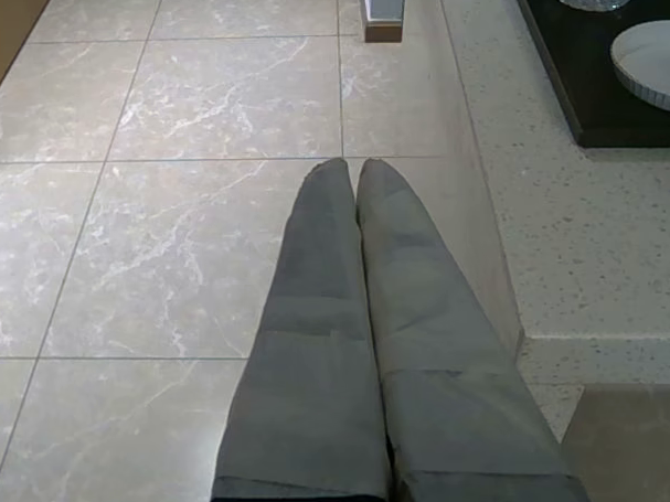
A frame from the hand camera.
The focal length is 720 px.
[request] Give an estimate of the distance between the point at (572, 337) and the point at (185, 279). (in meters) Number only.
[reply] 1.27
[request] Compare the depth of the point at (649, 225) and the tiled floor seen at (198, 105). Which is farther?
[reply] tiled floor seen at (198, 105)
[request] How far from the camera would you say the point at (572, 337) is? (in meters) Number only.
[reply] 0.36
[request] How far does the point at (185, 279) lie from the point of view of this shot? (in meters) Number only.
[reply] 1.55
